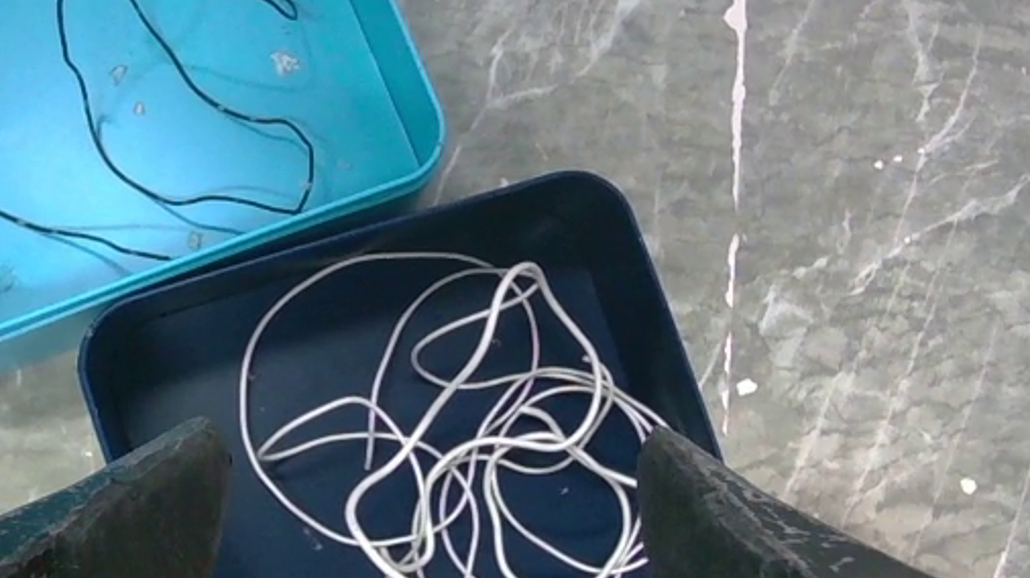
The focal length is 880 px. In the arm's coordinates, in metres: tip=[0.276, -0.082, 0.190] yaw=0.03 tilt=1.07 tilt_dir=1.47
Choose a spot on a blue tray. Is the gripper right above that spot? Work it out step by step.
Blue tray: pixel (159, 359)
Going straight down, the gripper lands at: (334, 459)
Error right in the picture ≈ -0.064 m
Error up in the picture ≈ 0.034 m
Picture right, in the arm's axes = (cos(yaw), sin(yaw)) = (cos(0.03), sin(0.03)) = (1.000, 0.030)
Picture up, in the arm's axes = (-sin(yaw), cos(yaw)) = (-0.030, 1.000)
Move = error right × picture right + error up × picture up = -0.064 × (1.000, 0.030) + 0.034 × (-0.030, 1.000) = (-0.065, 0.032) m
New position = tip + move = (0.276, -0.082) + (-0.065, 0.032) = (0.211, -0.050) m
Distance to move = √((-0.065)² + 0.032²) = 0.072 m
Lined up (within 0.02 m)? 0.072 ≥ 0.02, so no
